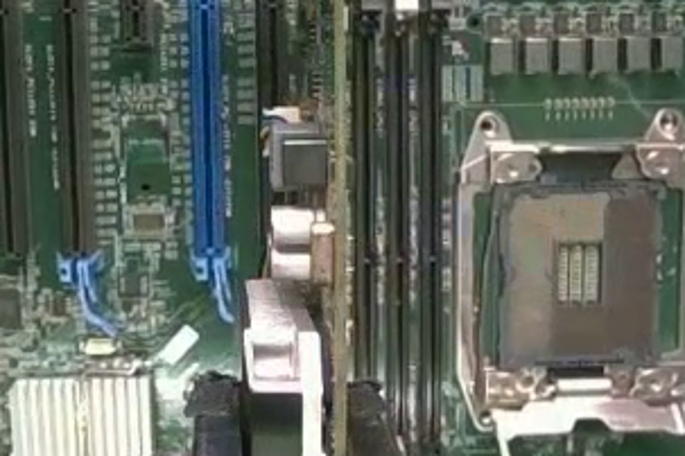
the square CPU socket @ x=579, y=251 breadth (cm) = 5.2
